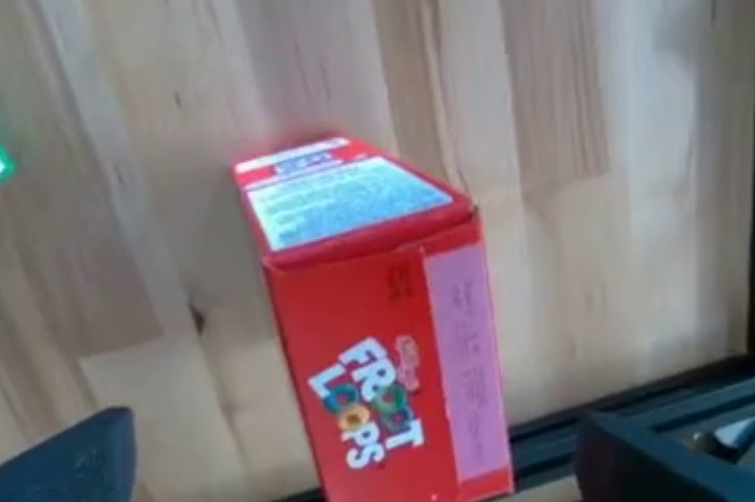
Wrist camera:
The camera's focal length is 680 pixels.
jaw tip to the upright red cereal box seen at 380,348 distance (centimeters) ... 3
